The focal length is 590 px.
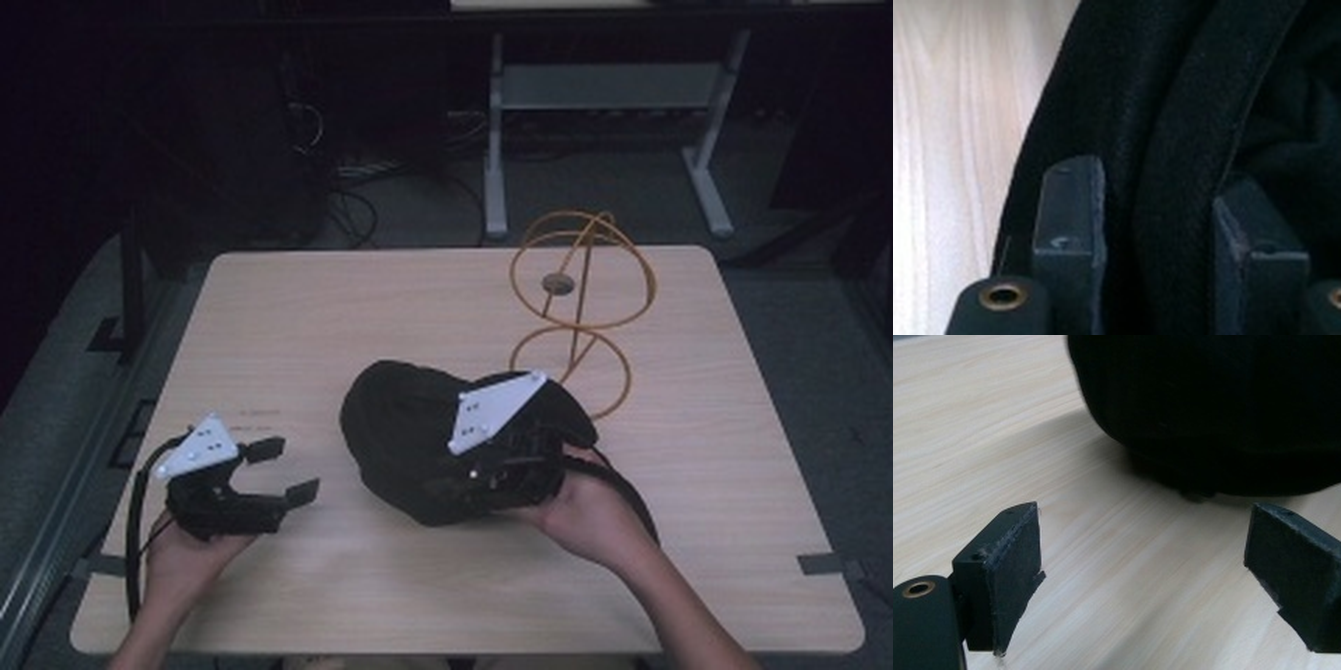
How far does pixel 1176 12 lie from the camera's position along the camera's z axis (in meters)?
0.092

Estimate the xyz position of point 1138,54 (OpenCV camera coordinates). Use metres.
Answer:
(0.003, -0.018, 0.091)

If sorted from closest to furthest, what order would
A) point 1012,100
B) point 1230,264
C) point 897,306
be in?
point 1230,264 < point 897,306 < point 1012,100

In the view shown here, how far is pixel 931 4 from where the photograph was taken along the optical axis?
0.301 metres

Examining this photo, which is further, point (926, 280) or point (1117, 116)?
point (926, 280)

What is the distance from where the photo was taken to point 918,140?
261 mm

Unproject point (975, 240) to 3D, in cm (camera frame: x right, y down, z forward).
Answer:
(-6.0, 3.0, 24.1)

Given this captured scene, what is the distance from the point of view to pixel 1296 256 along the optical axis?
0.229ft

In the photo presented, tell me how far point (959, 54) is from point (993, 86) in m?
0.027

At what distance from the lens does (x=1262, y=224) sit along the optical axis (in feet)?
0.249

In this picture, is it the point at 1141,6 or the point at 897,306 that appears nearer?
the point at 1141,6

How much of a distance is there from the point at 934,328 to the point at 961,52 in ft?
0.449

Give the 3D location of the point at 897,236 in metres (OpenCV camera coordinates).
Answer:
(-0.092, 0.029, 0.238)

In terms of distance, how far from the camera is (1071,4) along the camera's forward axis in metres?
0.311

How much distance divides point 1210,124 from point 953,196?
0.187 meters

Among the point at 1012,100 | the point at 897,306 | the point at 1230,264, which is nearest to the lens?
the point at 1230,264

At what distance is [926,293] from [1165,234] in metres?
0.172

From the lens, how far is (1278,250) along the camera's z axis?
7.0cm

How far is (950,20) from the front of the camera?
29.7 centimetres

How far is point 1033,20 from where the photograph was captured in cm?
30.3

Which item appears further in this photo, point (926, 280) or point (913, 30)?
point (913, 30)
